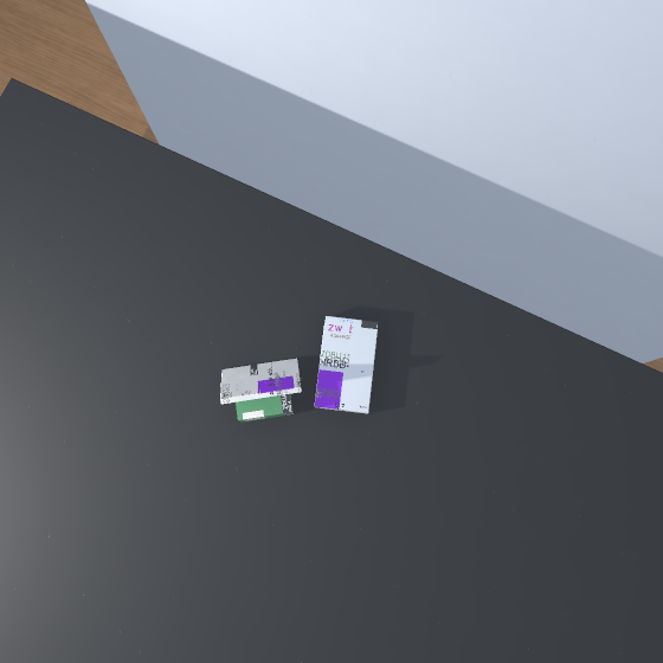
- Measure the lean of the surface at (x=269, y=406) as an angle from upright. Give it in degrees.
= 90
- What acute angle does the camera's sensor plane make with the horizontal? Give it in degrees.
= 10
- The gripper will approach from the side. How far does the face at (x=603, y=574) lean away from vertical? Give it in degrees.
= 90
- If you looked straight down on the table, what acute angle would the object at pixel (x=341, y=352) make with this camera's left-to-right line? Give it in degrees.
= 83
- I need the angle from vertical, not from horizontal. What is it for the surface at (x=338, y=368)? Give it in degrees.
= 90
